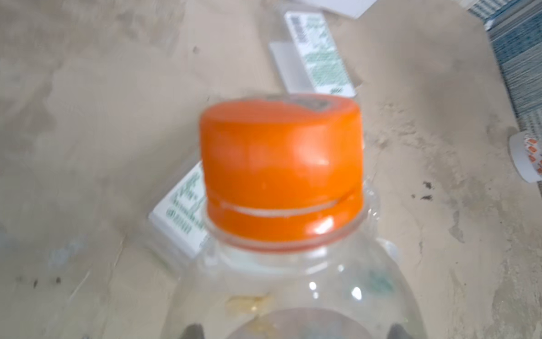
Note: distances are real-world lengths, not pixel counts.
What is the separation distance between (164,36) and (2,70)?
0.372ft

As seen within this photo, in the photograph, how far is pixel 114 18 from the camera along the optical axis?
0.852 feet

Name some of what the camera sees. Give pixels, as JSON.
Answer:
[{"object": "orange-capped bottle", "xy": [286, 277]}]

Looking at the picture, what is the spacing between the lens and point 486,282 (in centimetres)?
39.3

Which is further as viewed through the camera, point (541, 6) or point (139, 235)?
point (541, 6)

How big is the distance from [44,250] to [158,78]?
14.0 cm

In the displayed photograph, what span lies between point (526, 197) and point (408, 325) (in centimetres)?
62.6

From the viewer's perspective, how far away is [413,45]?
1.580 feet

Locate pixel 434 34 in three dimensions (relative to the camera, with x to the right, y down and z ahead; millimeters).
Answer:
(301, -232, 532)

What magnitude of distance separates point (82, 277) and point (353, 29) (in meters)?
0.397

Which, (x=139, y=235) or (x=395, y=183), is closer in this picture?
(x=139, y=235)

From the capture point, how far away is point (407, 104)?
42.6 cm

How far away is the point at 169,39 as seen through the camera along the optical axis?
27.8 cm

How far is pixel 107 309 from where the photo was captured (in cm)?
20.4

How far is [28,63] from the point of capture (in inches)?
8.76

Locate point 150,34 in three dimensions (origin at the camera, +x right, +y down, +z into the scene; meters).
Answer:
(-0.102, -0.108, 0.270)

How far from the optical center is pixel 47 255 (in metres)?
0.198

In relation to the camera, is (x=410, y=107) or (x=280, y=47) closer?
(x=280, y=47)
